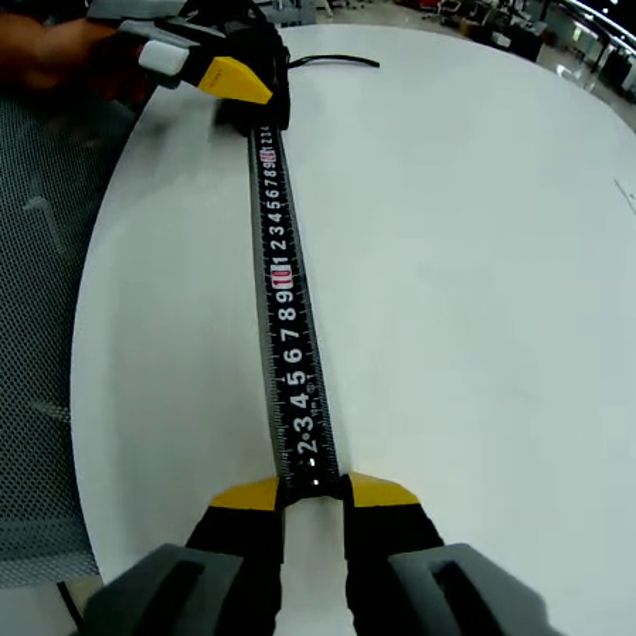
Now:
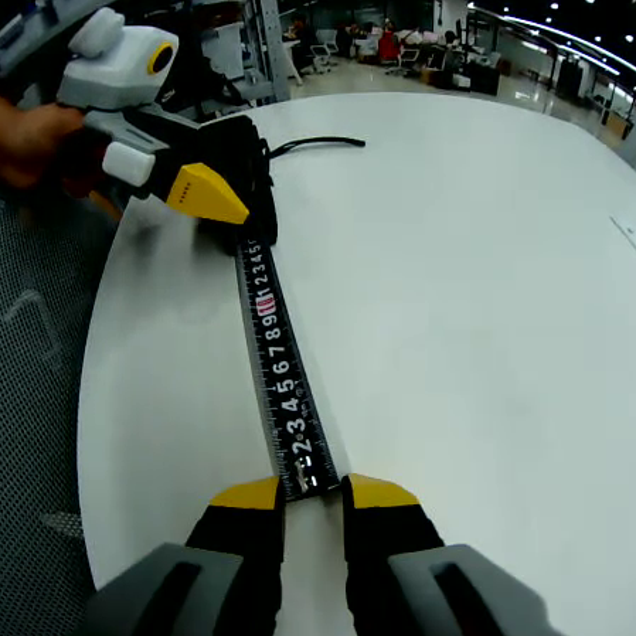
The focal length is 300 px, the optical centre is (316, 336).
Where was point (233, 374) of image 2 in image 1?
[233, 230]
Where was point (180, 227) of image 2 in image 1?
[198, 118]
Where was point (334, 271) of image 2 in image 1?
[338, 158]
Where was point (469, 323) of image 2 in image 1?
[457, 218]
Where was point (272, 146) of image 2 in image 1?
[292, 58]
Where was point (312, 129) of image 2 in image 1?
[335, 49]
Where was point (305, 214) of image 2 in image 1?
[317, 113]
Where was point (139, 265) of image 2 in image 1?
[155, 146]
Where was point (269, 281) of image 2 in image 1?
[277, 157]
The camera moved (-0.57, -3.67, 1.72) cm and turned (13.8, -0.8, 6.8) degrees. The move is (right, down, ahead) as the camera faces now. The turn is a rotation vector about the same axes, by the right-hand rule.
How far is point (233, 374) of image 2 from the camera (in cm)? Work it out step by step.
In image 1: (233, 230)
Lens distortion: too large to triangulate
Depth by eye ≈ 15.9 cm
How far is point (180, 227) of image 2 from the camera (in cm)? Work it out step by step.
In image 1: (198, 118)
Lens distortion: too large to triangulate
Depth by eye ≈ 23.6 cm
